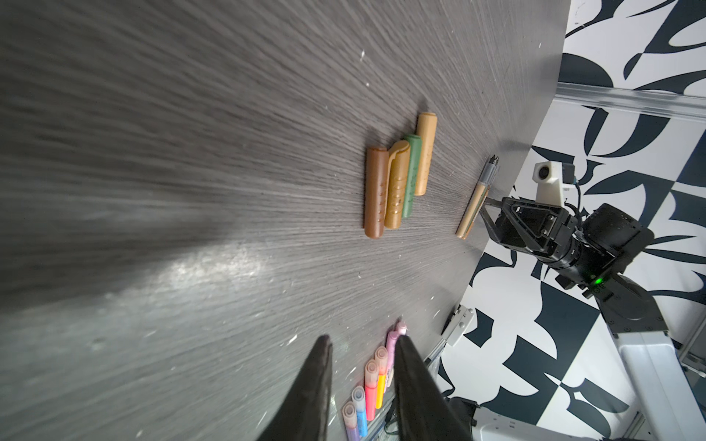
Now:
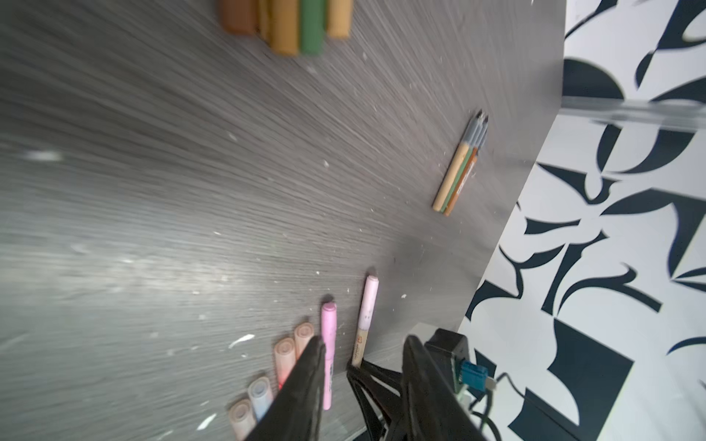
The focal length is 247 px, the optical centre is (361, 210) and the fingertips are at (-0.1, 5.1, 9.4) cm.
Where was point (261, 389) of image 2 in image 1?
[359, 395]
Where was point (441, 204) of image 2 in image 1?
[462, 233]
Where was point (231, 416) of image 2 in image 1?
[344, 412]
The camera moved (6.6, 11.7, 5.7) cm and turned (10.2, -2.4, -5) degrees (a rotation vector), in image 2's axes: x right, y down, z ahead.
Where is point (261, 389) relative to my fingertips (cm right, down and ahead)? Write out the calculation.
In image 1: (359, 395)
Lens distortion: small
Without the rotation = (359, 395) rotated by (-10.2, 2.4, 5) degrees = (349, 474)
Parallax in x = 349 − 261 = 88 px
Pixels from centre = 349 − 361 = -12 px
Depth = (focal length × move right − pixels from centre × move ahead) ÷ parallax = (247 × 6.6 − (-12) × 5.7) ÷ 88 = (1630.2 − (-68.4)) ÷ 88 = 1698.6 ÷ 88 = 19.3 cm
Right of the camera ≈ -7.9 cm
Down from the camera ≈ 13.1 cm
From the fingertips = (right, down, depth) − fingertips = (-7.9, 13.1, 19.3) − (-0.1, 5.1, 9.4) = (-7.8, 8.0, 9.9) cm
Would the fingertips close on that exact spot? no
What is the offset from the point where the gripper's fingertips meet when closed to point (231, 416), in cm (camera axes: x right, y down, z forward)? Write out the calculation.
In image 1: (344, 412)
Lens distortion: small
Without the rotation = (344, 412) rotated by (-10.2, 2.4, 5) degrees = (329, 495)
Parallax in x = 329 − 231 = 98 px
Pixels from centre = 329 − 361 = -32 px
Depth = (focal length × move right − pixels from centre × move ahead) ÷ parallax = (247 × 6.6 − (-32) × 5.7) ÷ 98 = (1630.2 − (-182.4)) ÷ 98 = 1812.6 ÷ 98 = 18.5 cm
Right of the camera ≈ -9.8 cm
Down from the camera ≈ 14.4 cm
From the fingertips = (right, down, depth) − fingertips = (-9.8, 14.4, 18.5) − (-0.1, 5.1, 9.4) = (-9.7, 9.3, 9.1) cm
Would the fingertips close on that exact spot? no
